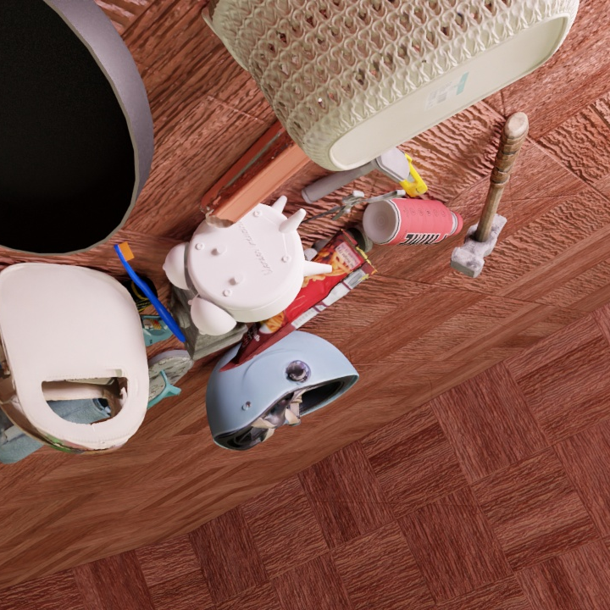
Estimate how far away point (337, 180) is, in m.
0.847
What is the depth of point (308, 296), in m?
0.882
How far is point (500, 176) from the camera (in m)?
1.056
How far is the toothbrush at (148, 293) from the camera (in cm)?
89.4
